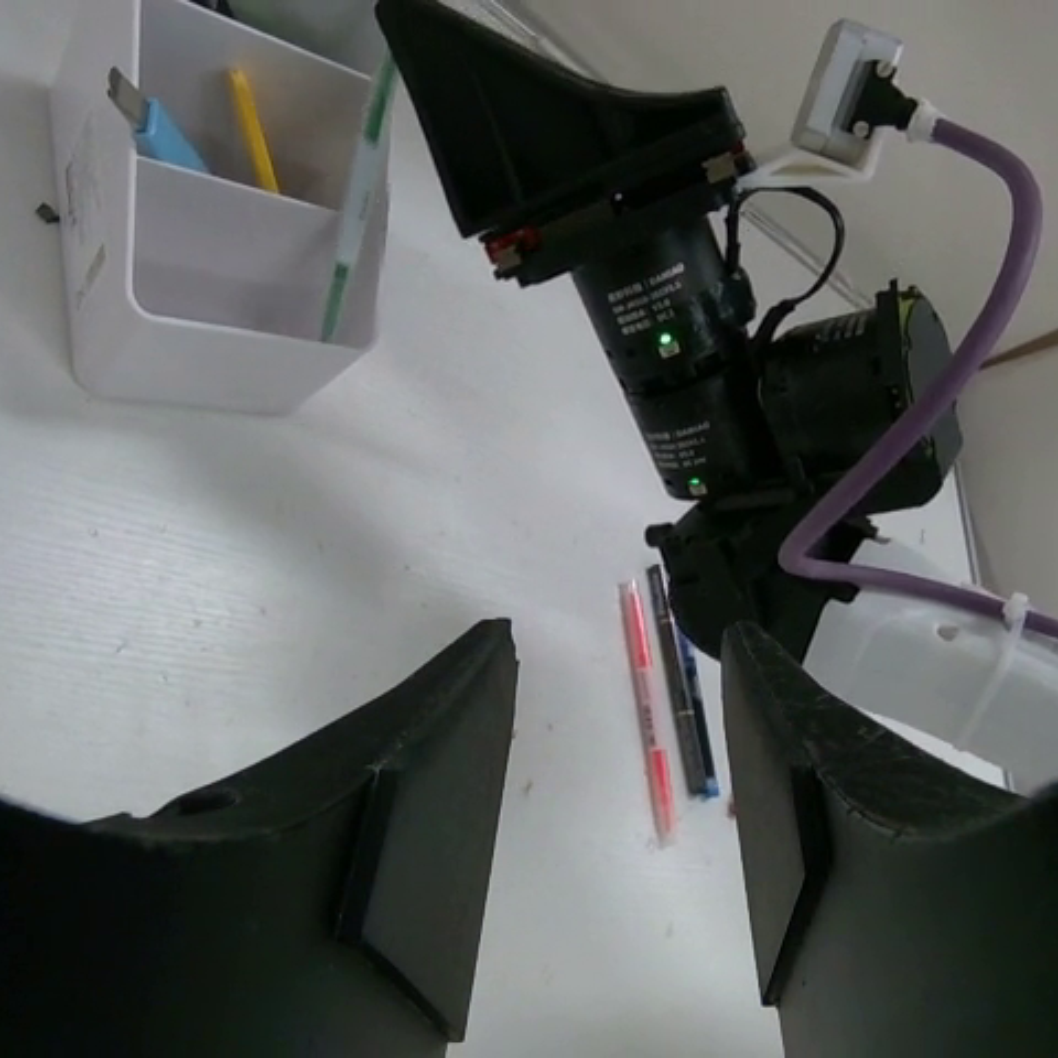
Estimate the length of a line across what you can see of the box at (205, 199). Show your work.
Actual span ≈ 13.3 cm
Edge pixels: (55, 190), (389, 212)
Span in the image = √((389 - 55)² + (212 - 190)²) = 335 px
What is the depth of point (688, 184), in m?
0.27
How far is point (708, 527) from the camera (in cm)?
33.8
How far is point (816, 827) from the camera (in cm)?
6.8
